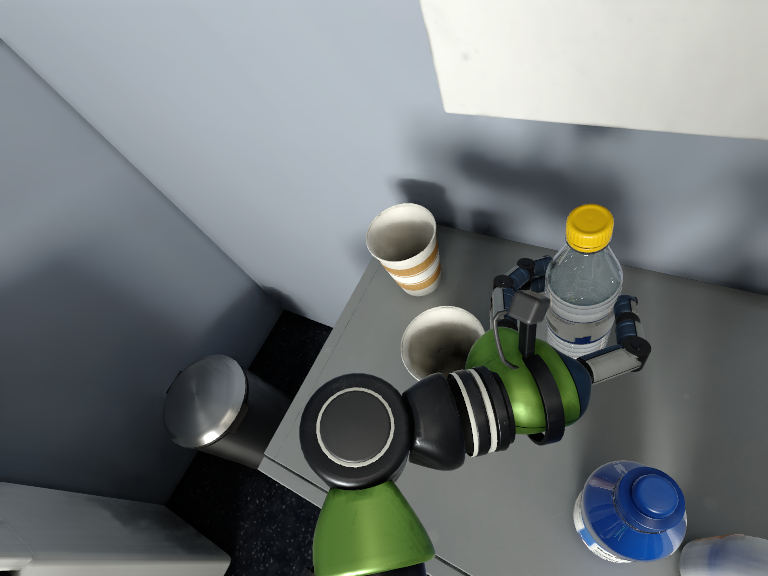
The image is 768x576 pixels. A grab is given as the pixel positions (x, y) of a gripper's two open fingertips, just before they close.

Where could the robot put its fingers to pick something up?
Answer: [[382, 278], [448, 250]]

